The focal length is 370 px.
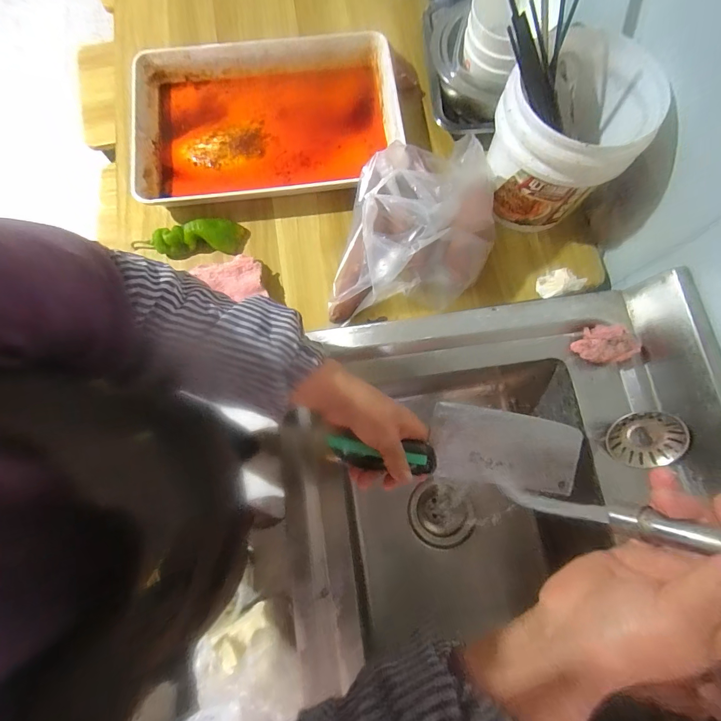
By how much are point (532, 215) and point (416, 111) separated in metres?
0.259

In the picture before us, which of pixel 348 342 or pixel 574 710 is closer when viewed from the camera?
pixel 574 710

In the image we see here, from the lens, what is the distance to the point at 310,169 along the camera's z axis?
52.8 cm

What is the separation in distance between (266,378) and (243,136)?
0.396m

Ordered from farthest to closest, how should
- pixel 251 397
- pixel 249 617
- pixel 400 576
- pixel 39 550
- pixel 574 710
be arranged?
pixel 249 617 → pixel 400 576 → pixel 251 397 → pixel 574 710 → pixel 39 550

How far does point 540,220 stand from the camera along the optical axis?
1.561 feet

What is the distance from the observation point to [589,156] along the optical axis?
1.204 feet

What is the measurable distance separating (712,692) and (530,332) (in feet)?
1.171

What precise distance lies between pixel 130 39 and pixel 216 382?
82.4 cm

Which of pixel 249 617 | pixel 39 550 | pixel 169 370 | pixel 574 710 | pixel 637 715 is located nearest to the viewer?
pixel 39 550

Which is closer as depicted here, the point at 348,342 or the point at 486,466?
the point at 486,466

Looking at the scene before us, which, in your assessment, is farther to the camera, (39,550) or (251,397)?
(251,397)

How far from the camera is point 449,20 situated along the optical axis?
471 millimetres

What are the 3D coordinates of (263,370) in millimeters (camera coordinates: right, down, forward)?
(-83, 8, 316)

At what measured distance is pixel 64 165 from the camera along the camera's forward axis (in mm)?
700

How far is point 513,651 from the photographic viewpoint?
222 mm

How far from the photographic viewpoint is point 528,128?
14.58 inches

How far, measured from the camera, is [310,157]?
52.7cm

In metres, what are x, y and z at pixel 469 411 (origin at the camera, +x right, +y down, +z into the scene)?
(0.111, 0.052, 0.377)

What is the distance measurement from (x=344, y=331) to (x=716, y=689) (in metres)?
0.473

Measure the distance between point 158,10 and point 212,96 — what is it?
310mm

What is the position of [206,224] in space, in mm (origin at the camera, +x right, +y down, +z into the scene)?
(-201, -178, 484)

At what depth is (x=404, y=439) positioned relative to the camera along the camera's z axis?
0.356 m
